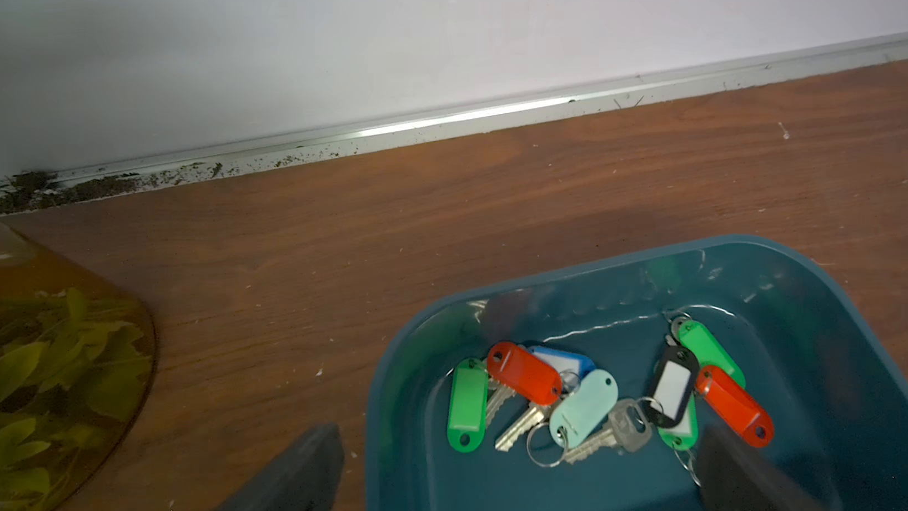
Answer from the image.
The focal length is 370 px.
Panning which way, right or left, would carry the pale-tagged key at 619,434 out of view before it ever reaches the centre? Left
If you push the pale-tagged key at 619,434 sideways from its left side, as seen from the camera, does it move away from the gripper or toward the gripper? Away from the gripper
What sign is the black-tagged key at 671,385's horizontal offset from centre if leftward counts as positive, positive or negative? Negative
Sweeping your eyes across from the right edge, would the dark teal plastic storage box at 860,446 be seen before or after the midpoint? Before
